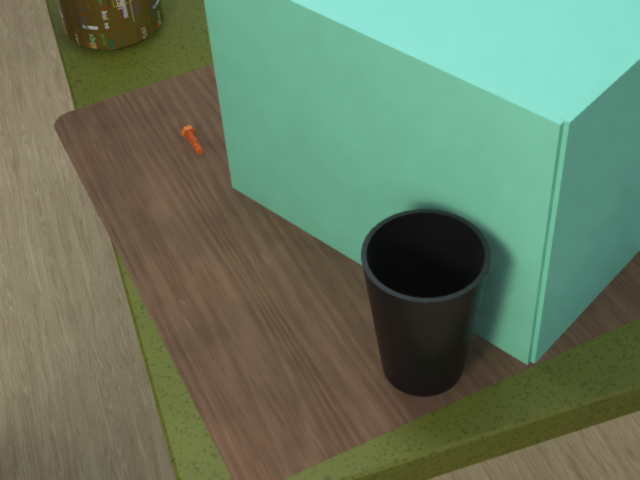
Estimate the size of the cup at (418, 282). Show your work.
Actual size ≈ 11.2 cm
Edge pixels: (393, 385), (437, 210)
Size in the image = √((437 - 393)² + (385 - 210)²) = 180 px
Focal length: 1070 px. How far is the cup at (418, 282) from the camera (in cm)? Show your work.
Distance from the camera = focal length · actual size / size in the image = 1070 · 11.2 / 180 = 66.6 cm
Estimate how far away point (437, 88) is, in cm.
57.3
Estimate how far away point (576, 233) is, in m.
0.61
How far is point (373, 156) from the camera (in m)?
0.65
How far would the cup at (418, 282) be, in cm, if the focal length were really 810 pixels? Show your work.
Distance from the camera = focal length · actual size / size in the image = 810 · 11.2 / 180 = 50.4 cm
